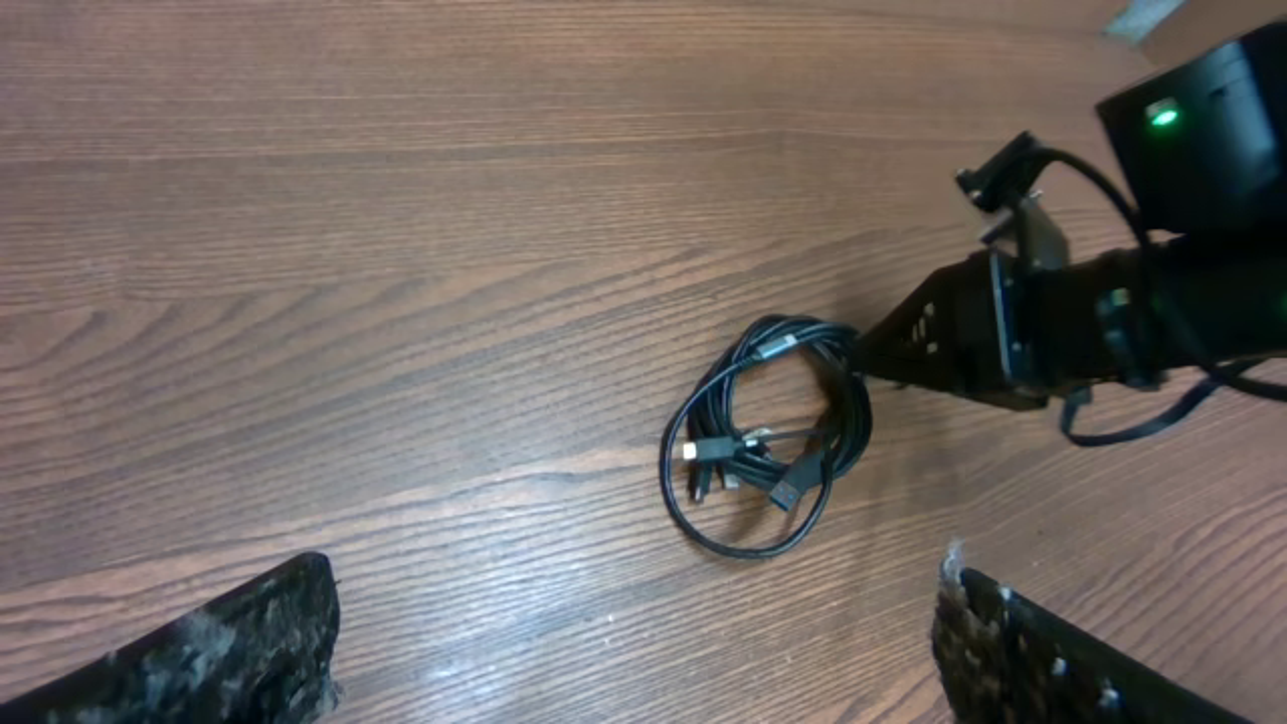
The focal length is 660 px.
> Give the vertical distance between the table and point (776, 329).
0.026 metres
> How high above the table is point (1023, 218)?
0.143 metres
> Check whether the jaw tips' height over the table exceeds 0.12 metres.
Yes
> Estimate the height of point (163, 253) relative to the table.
0.000 metres
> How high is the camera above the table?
0.328 metres
